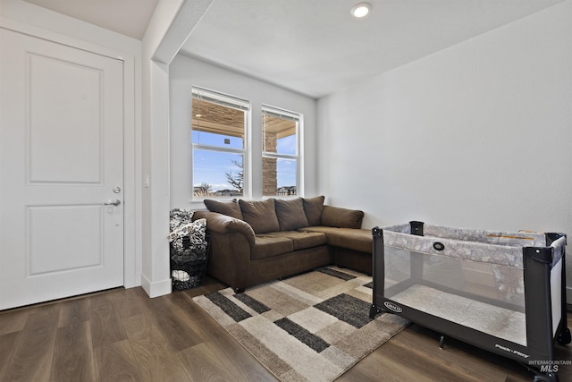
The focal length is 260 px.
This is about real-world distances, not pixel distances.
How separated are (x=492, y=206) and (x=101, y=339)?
11.7 ft

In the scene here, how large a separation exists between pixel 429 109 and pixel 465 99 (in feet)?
1.25

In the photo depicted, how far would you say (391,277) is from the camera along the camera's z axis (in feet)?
6.01

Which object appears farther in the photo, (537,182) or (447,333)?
(537,182)

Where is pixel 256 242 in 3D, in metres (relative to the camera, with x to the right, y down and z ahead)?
(-0.30, 0.53, 2.63)

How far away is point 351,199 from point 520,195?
1.99m

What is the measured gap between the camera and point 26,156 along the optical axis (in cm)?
218

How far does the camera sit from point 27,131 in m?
2.18

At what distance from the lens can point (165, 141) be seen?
2.48 m

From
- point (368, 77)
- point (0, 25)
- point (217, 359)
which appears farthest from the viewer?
point (368, 77)

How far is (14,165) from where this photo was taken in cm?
213

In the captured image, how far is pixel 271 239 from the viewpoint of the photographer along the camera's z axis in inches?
112

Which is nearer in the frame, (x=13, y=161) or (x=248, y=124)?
(x=13, y=161)

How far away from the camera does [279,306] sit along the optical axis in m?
2.19

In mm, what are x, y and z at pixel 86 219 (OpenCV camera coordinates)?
(-1894, 271, 2439)

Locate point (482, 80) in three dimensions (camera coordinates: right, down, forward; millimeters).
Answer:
(2061, -1155, 2703)

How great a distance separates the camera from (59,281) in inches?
91.2

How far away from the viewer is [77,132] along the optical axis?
2.39 meters

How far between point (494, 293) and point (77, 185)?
10.9ft

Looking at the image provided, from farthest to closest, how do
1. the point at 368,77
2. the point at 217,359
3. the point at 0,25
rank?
the point at 368,77 → the point at 0,25 → the point at 217,359

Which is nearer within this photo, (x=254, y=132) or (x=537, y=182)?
(x=537, y=182)

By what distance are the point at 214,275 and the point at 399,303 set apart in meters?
1.88

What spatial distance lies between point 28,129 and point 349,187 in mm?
3742
